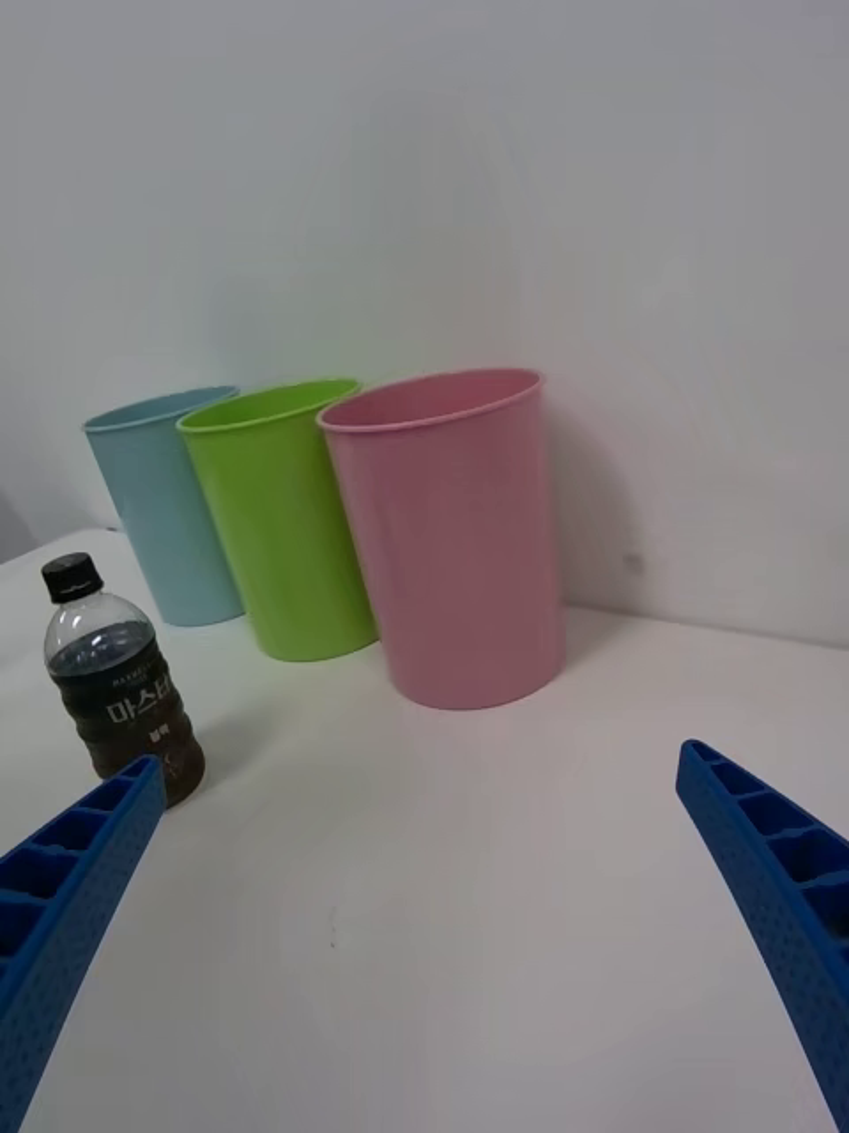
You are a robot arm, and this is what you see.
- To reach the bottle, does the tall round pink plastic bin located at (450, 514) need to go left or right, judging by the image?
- Left
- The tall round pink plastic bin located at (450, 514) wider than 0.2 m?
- No
